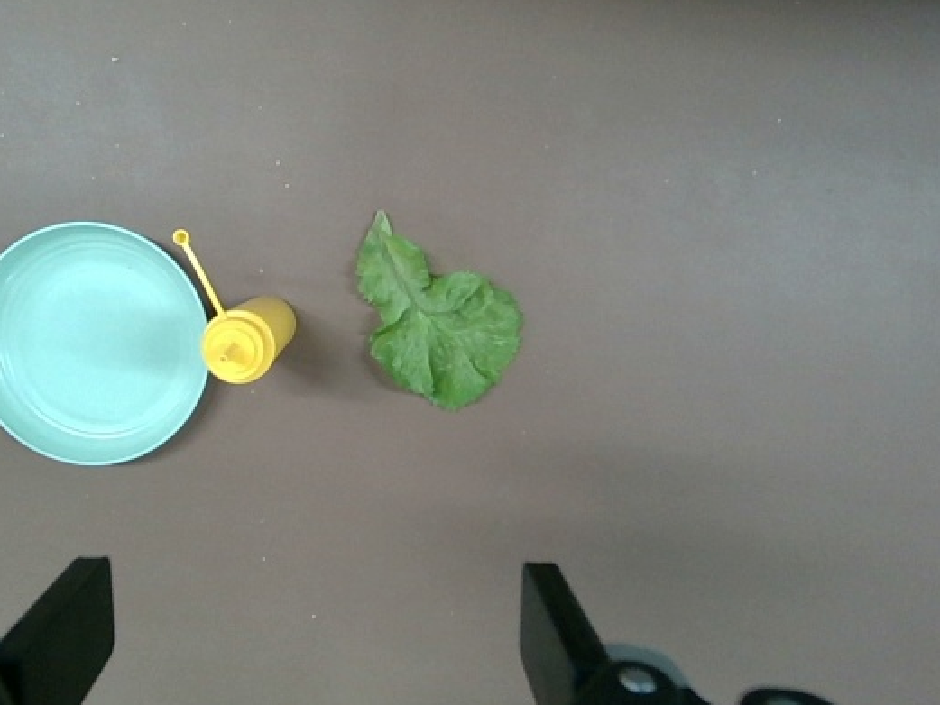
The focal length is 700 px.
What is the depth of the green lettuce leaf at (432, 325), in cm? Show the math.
Physical size ~ 14.4 cm
Opposite edges: (357, 276), (502, 371)
Size in pixels = sqrt((502 - 357)**2 + (371 - 276)**2) = 173 px
Distance = focal length * physical size / size in pixels = 700 * 14.4 / 173 = 58.3 cm
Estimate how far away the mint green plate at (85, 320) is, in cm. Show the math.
Physical size ~ 19.7 cm
Opposite edges: (86, 222), (86, 464)
Size in pixels = 464 - 222 = 242 px
Distance = focal length * physical size / size in pixels = 700 * 19.7 / 242 = 57.0 cm
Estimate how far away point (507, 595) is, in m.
0.61
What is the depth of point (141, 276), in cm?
57.1
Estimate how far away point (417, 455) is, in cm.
59.7
